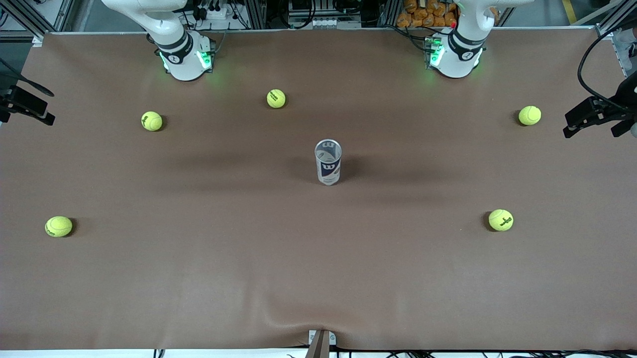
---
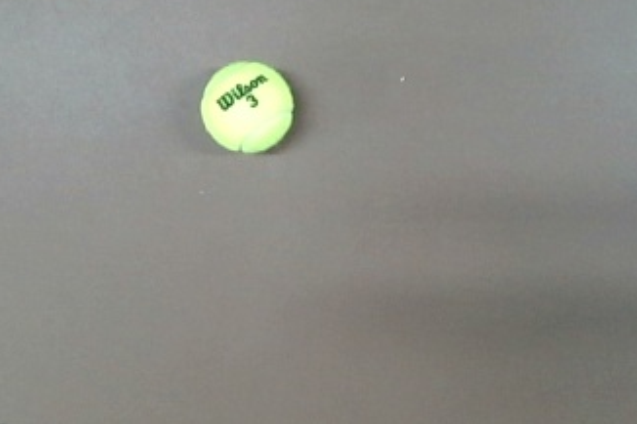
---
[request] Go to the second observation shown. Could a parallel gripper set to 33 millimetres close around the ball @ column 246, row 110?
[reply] No
